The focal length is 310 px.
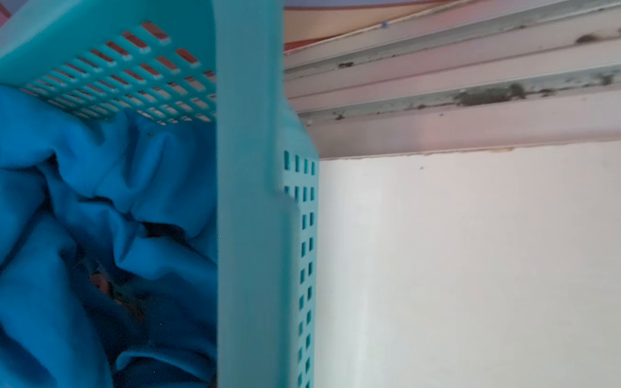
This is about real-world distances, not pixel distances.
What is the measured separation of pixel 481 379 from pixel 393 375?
37 mm

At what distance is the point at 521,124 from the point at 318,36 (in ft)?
0.410

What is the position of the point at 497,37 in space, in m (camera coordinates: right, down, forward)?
(0.090, -0.072, 0.182)

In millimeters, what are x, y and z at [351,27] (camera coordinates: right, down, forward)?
(23, -97, 208)

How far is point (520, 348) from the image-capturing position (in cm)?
14.5

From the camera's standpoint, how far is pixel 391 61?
203 mm

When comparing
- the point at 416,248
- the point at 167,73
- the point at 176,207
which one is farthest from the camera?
the point at 416,248

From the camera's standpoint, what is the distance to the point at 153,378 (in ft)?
0.401

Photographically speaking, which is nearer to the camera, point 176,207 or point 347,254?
point 176,207

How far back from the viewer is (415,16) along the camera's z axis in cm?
19.9

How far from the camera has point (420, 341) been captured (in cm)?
15.9

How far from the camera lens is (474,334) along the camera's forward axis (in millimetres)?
151

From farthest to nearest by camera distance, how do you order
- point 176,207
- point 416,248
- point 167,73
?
1. point 416,248
2. point 176,207
3. point 167,73

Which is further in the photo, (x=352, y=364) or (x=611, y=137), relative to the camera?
(x=352, y=364)

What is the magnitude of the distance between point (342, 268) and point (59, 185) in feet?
0.480

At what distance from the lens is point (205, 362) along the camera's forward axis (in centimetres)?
13.0

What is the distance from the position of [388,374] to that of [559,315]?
0.240 ft

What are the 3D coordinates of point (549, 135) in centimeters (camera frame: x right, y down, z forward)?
(9.1, -2.1, 14.7)

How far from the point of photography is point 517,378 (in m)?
0.146

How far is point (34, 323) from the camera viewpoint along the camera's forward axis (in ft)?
0.311

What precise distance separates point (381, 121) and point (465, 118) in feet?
0.120

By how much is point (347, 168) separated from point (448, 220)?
0.051 meters
